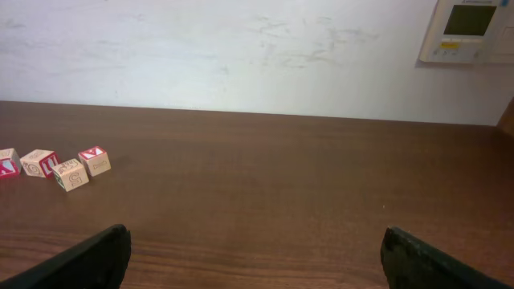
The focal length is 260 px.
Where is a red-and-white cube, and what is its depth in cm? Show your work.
Pixel: (93, 157)
Edge pixels: (90, 148), (99, 173)
Apparent size = √((99 − 90)² + (173 − 148)²) = 27 px
Physical size ≈ 4.1 cm
Depth = focal length × physical size ÷ apparent size = 260 × 4.1 ÷ 27 = 39.5 cm
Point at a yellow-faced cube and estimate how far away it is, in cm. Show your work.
Pixel: (70, 173)
Edge pixels: (65, 161), (76, 188)
Apparent size = √((76 − 65)² + (188 − 161)²) = 29 px
Physical size ≈ 4.1 cm
Depth = focal length × physical size ÷ apparent size = 260 × 4.1 ÷ 29 = 36.8 cm
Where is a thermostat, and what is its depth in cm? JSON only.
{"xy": [470, 33], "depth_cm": 51.6}
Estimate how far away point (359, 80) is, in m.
0.59
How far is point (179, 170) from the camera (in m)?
0.42
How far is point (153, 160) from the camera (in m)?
0.44
